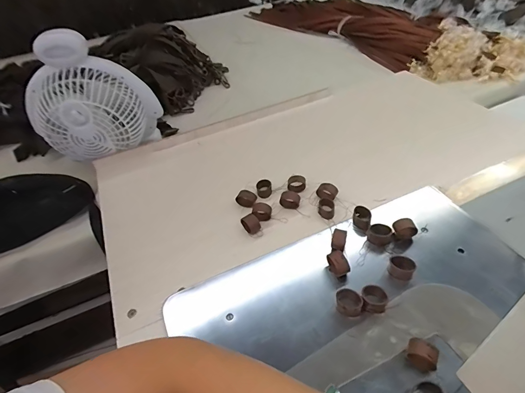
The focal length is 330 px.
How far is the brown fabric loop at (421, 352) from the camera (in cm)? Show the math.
Opposite edges: (422, 339), (422, 372)
Real size ≈ 3.5 cm
Size in pixels = 372 - 339 = 33 px
Distance = focal length * real size / size in pixels = 330 * 3.5 / 33 = 35.0 cm
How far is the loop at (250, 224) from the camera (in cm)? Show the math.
Opposite edges: (245, 215), (256, 233)
Real size ≈ 3.3 cm
Size in pixels = sqrt((256 - 245)^2 + (233 - 215)^2) = 21 px
Distance = focal length * real size / size in pixels = 330 * 3.3 / 21 = 51.9 cm
